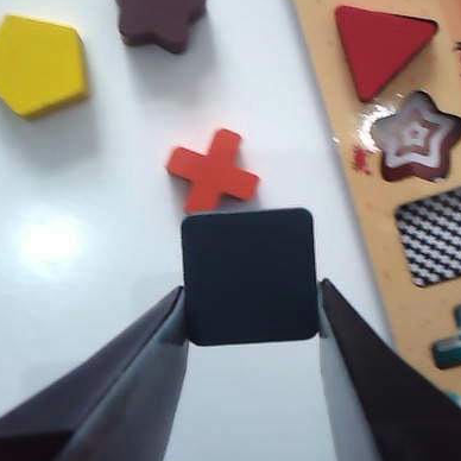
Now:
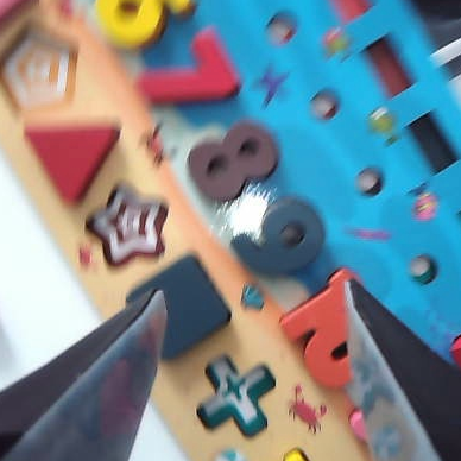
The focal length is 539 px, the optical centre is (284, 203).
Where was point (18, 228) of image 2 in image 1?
[296, 108]
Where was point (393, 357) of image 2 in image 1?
on the gripper
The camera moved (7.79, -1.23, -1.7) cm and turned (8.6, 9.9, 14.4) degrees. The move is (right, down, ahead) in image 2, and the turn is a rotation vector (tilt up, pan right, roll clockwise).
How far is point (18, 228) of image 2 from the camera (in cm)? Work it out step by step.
In image 1: (296, 108)
Lens distortion: small
Corrected for the turn = (296, 108) rotated by (-8.6, -9.9, -14.4) degrees = (190, 200)
Shift in x = 190 - 18 = 172 px
Pixels from centre = 190 - 284 = -94 px
Depth = (focal length * move right - pixels from centre * move ahead) / shift = (539 * 7.79 - (-94) * (-1.7)) / 172 = (4198.81 - 159.8) / 172 = 4039.01 / 172 = 23.5 cm
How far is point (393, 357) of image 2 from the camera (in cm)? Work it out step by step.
In image 1: it moves with the camera, so can't triangulate
Depth by eye ≈ 8.0 cm
